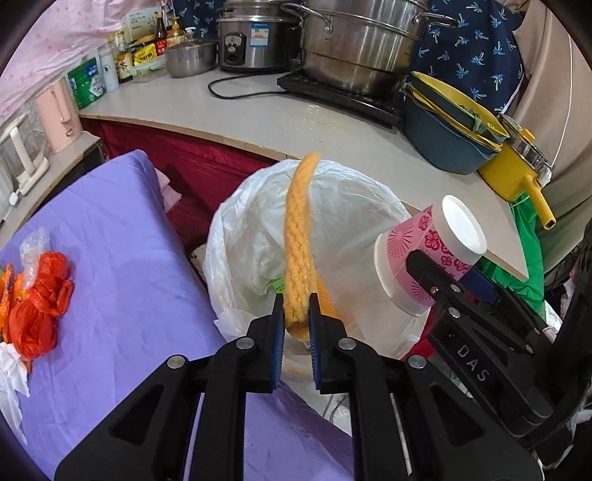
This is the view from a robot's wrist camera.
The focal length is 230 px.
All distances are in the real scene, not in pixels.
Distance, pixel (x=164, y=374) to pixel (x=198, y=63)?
roughly 31.2 inches
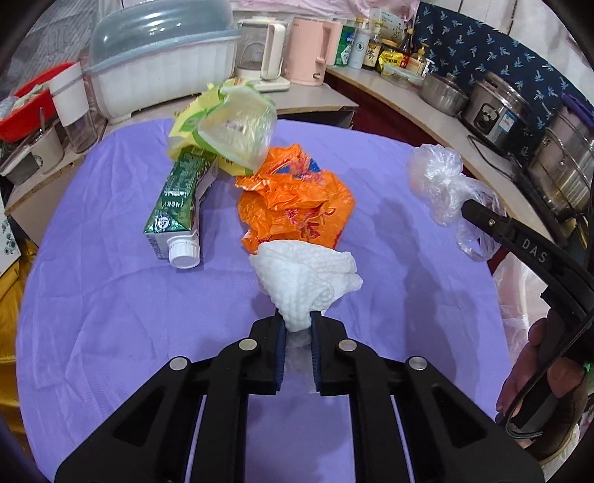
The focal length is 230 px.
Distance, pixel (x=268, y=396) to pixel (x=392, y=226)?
roughly 9.4 inches
